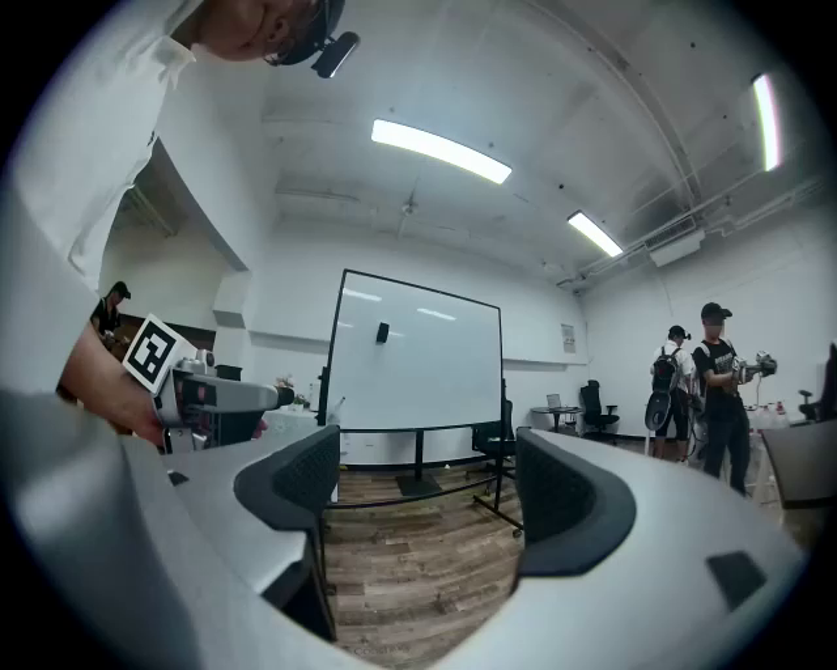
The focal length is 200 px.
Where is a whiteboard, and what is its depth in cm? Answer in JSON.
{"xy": [419, 353], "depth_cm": 124.8}
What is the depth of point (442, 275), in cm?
293.3
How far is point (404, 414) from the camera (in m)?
1.120
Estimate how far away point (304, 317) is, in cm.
224.8
